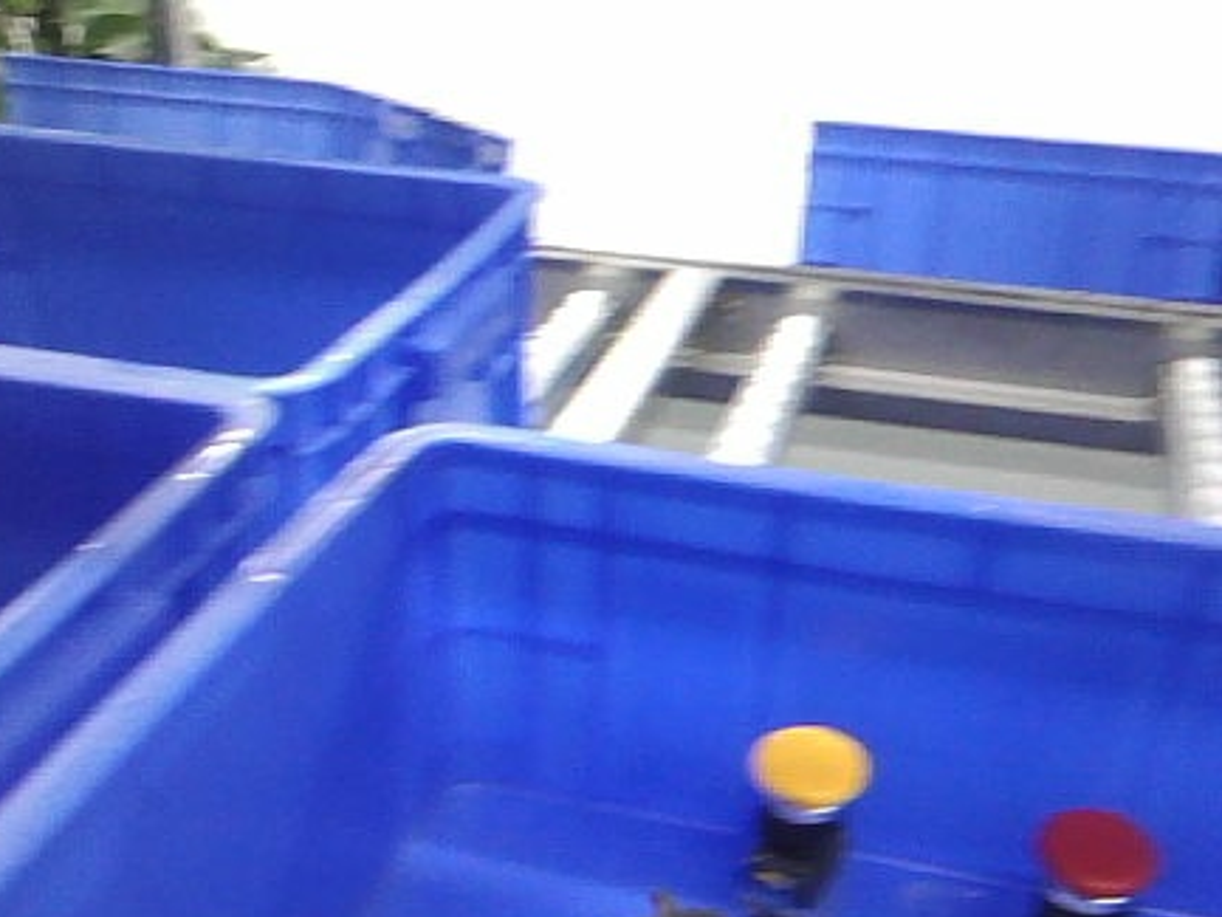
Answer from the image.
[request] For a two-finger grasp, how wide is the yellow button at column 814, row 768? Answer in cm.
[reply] 4.2 centimetres.
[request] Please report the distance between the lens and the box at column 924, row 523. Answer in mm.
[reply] 474 millimetres.
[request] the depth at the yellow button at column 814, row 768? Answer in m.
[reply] 0.485 metres.
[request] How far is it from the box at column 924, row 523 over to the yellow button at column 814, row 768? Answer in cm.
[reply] 9.3 centimetres.
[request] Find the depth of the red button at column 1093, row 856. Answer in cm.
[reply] 45.4 centimetres.
